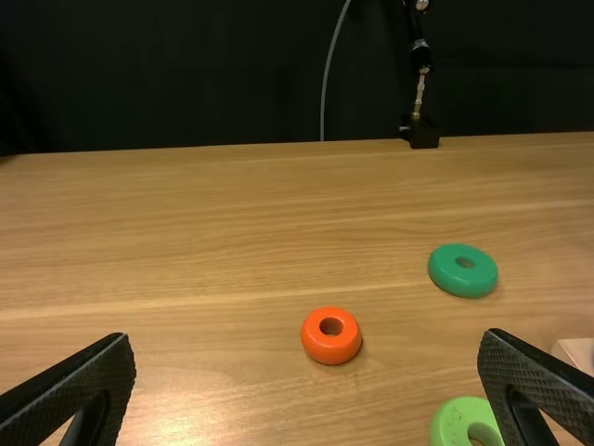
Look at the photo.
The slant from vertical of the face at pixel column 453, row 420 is 88°.
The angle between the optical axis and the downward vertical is 56°.
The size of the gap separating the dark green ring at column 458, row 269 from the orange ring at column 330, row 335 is 9.5 cm.
